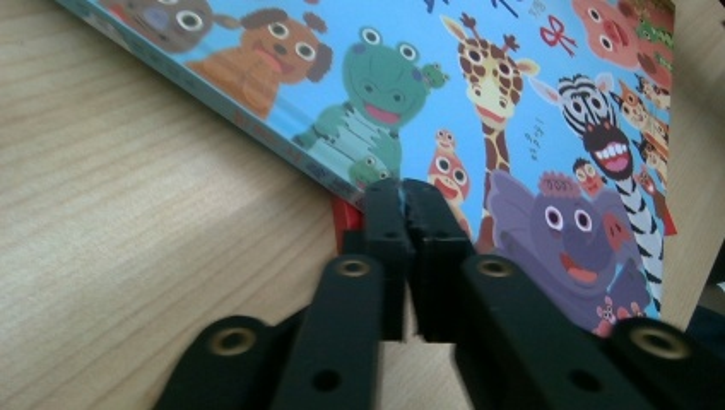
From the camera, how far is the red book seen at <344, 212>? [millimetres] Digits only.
107
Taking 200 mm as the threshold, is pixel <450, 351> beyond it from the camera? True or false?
false
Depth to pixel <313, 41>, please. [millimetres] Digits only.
104
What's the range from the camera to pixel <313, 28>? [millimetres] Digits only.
105
